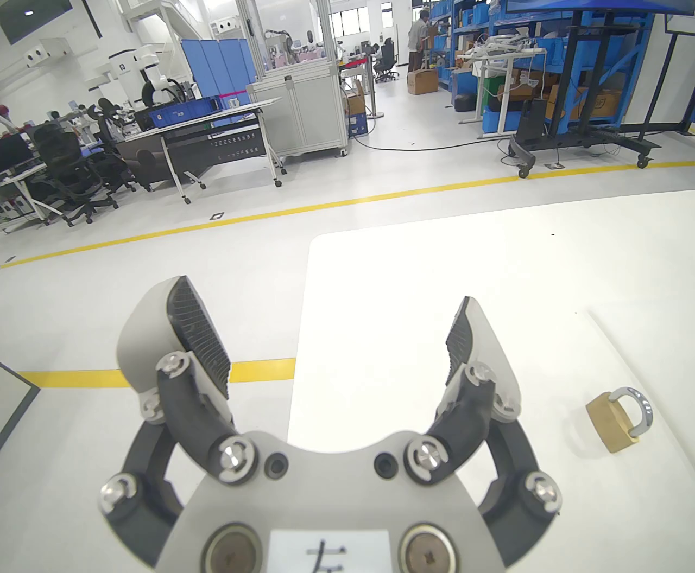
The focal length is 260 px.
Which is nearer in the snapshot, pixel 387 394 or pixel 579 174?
pixel 387 394

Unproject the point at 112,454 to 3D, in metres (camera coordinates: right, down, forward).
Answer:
(-0.982, 0.732, 1.048)

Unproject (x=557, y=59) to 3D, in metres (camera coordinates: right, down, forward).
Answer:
(1.947, -2.011, 2.041)

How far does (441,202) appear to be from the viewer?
1.92 meters

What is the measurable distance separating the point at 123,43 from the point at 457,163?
21.679 feet

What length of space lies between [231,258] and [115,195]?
3373 mm

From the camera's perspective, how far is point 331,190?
2.42 metres

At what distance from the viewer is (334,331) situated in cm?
35.1

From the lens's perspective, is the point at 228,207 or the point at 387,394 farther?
the point at 228,207

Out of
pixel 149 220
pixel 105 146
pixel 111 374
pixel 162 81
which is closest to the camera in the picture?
pixel 111 374

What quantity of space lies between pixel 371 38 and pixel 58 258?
7.54 metres

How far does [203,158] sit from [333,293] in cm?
322.0

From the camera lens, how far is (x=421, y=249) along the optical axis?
435mm

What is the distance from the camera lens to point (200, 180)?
312.7cm

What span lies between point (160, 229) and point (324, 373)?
2.87 metres

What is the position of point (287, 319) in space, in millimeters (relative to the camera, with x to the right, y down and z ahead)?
(-270, 178, 1406)

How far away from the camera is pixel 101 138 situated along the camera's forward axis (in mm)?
3248

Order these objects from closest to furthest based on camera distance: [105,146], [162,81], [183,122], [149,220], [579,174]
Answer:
[579,174]
[183,122]
[149,220]
[162,81]
[105,146]

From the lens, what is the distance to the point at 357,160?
2.84 meters

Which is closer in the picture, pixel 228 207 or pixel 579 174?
pixel 579 174

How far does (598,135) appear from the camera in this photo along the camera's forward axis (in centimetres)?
186.5

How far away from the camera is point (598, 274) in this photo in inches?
13.39

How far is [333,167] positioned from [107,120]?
312.0 cm
